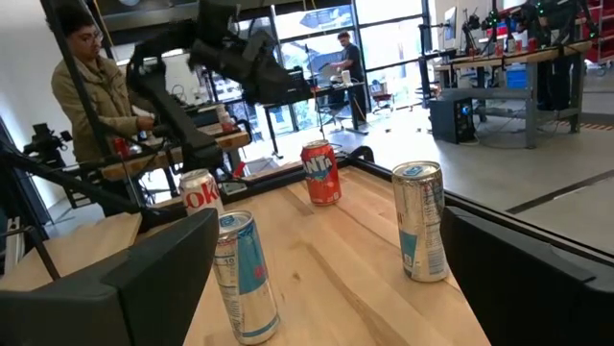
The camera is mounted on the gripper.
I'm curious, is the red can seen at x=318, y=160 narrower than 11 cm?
yes

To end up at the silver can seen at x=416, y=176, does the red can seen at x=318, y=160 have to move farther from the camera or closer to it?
closer

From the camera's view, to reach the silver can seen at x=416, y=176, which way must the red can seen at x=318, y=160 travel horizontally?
right

